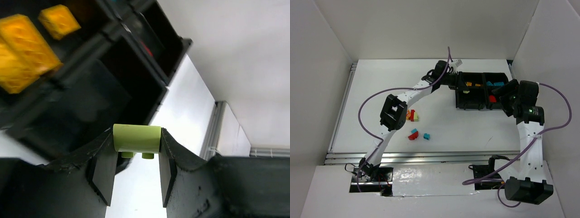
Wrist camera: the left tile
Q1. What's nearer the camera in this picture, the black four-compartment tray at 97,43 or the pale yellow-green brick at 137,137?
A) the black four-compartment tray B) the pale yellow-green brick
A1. B

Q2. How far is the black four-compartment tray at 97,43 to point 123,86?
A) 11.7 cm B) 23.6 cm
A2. A

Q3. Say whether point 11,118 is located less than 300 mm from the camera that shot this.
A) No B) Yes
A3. B

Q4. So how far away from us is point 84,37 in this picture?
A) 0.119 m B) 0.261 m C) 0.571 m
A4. B

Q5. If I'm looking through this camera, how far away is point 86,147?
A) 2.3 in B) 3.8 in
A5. B

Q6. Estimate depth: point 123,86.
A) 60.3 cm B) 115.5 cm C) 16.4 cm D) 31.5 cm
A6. D

